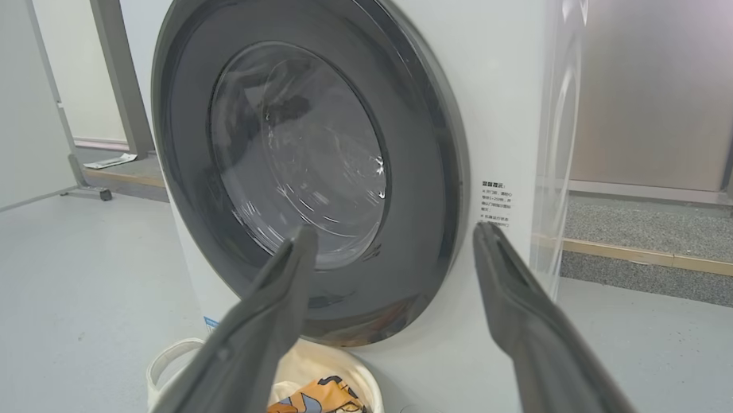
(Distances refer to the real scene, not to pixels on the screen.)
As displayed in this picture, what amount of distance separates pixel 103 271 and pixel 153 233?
0.963 feet

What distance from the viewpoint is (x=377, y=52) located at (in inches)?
14.44

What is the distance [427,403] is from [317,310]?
0.203 m

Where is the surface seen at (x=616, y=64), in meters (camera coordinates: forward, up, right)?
(1.045, 0.409, 0.725)

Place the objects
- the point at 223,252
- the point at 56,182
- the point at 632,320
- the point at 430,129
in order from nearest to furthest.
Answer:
the point at 430,129, the point at 223,252, the point at 632,320, the point at 56,182

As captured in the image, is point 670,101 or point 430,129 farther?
point 670,101

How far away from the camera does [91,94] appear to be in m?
2.319

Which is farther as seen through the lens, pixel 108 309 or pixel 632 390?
pixel 108 309

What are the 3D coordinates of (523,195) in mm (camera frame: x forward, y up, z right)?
(378, 11, 157)

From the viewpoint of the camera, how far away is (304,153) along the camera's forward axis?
55.1 cm

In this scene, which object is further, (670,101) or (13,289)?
(13,289)

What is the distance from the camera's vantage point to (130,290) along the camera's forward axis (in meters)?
1.251

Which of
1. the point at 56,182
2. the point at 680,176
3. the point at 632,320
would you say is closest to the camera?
the point at 632,320

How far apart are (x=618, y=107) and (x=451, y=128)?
1.020 metres

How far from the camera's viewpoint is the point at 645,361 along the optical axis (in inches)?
30.65

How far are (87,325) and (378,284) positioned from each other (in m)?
0.991

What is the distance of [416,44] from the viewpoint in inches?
13.68

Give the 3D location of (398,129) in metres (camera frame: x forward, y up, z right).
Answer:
(0.392, 0.078, 0.033)

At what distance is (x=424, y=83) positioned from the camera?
349mm

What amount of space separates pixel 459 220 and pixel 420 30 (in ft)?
0.635

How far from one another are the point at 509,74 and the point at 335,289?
35.4 cm

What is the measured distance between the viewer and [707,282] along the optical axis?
875 mm

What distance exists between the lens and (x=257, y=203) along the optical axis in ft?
2.140
